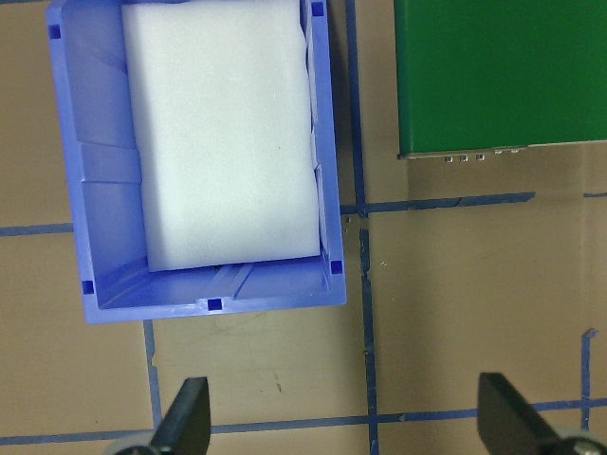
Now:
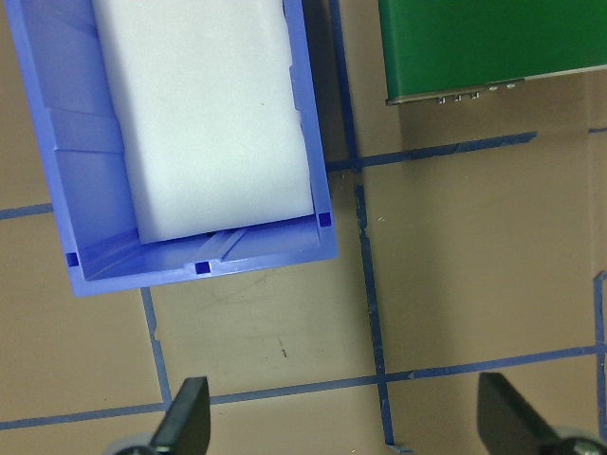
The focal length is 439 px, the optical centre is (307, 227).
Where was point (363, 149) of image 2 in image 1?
[371, 196]
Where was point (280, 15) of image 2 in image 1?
[302, 68]
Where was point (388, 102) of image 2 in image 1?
[399, 157]
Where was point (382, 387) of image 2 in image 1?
[373, 427]
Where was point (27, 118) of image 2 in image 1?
[49, 140]
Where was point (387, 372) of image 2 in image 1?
[378, 413]
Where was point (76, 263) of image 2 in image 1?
[91, 291]
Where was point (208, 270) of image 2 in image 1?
[220, 307]
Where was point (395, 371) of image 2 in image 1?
[387, 412]
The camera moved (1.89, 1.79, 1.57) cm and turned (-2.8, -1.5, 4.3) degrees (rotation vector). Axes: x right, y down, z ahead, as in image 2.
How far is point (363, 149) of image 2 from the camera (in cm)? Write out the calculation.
In image 1: (371, 196)
Lens distortion: small
With the camera's turn undone = (371, 196) rotated by (2.8, 1.5, -4.3) degrees = (380, 169)
Disparity in y = 169 − 149 = 20 px
Pixels from centre = 169 − 227 = -58 px
Depth = (focal length × move down − pixels from centre × move ahead) / disparity = (439 × 1.79 − (-58) × 1.57) / 20 = (785.81 − (-91.06)) / 20 = 876.87 / 20 = 43.8 cm
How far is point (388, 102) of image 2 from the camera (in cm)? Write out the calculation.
In image 1: (399, 157)
Lens distortion: small
With the camera's turn undone = (399, 157) rotated by (2.8, 1.5, -4.3) degrees = (406, 127)
Disparity in y = 127 − 102 = 25 px
Pixels from centre = 127 − 227 = -100 px
Depth = (focal length × move down − pixels from centre × move ahead) / disparity = (439 × 1.79 − (-100) × 1.57) / 25 = (785.81 − (-157)) / 25 = 942.81 / 25 = 37.7 cm
